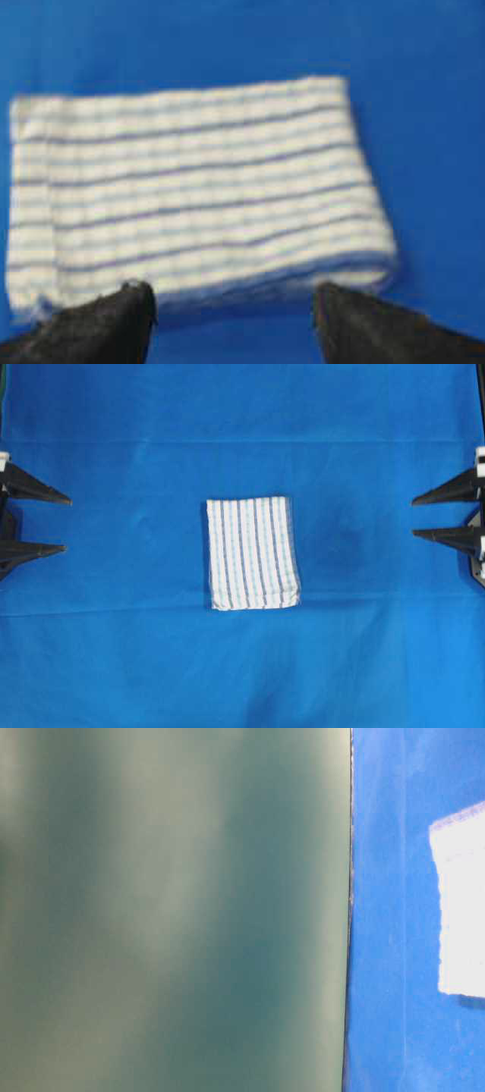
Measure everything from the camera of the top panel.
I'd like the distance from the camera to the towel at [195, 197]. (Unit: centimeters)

Around 42.9 cm

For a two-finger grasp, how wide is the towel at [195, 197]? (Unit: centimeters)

Around 18.0 cm

